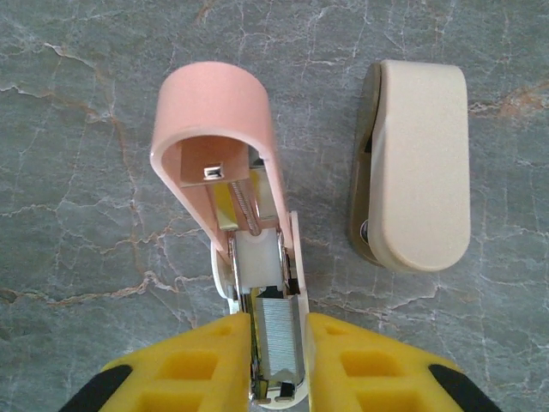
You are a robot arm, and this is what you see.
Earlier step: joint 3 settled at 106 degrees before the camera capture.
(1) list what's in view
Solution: An open pink and white stapler, a rounded beige object, two yellow gripper fingers with black parts, and a grey veined stone-look surface.
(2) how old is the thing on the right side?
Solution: Can't tell its age from a photo.
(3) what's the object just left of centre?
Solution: It's a pink and white stapler, opened up.
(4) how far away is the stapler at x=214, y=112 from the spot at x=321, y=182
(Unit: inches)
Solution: 3.0
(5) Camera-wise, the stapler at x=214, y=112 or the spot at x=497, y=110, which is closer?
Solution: stapler at x=214, y=112
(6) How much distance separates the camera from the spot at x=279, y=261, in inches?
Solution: 4.1
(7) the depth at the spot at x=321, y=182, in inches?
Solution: 4.9
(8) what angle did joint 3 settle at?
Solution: Joint 3 settled at 106 degrees.
